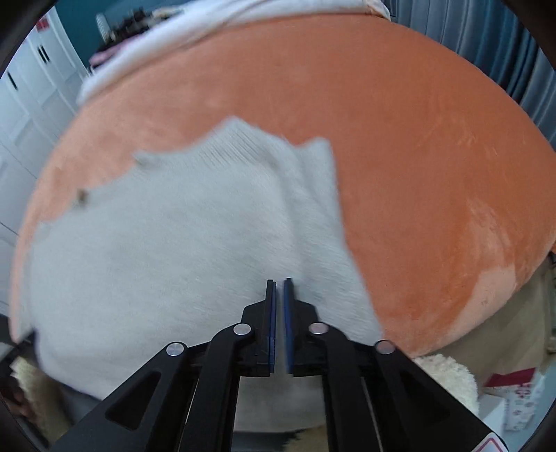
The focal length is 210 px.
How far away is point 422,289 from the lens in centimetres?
12.8

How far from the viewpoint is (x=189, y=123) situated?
24.7 centimetres

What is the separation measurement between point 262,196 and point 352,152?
9.8cm

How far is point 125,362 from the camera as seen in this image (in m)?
0.12

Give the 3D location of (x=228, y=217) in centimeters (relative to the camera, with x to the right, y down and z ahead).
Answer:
(-4.0, -1.4, 16.3)

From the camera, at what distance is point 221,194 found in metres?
0.17

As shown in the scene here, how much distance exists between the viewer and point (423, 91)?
9.17 inches

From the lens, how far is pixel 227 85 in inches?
11.24

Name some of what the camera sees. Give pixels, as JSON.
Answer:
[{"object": "patterned box", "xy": [521, 399]}]

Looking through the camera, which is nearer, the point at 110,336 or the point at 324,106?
the point at 110,336

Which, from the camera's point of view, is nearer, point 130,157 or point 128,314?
point 128,314

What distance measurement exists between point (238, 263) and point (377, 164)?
0.15m

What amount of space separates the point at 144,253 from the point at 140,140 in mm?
203

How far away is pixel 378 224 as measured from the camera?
0.505 feet

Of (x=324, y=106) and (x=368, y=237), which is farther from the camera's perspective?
(x=324, y=106)

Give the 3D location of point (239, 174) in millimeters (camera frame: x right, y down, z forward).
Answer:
(-35, -52, 179)

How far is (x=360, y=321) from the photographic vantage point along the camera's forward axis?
11.8 cm

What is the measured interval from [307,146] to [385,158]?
0.08m
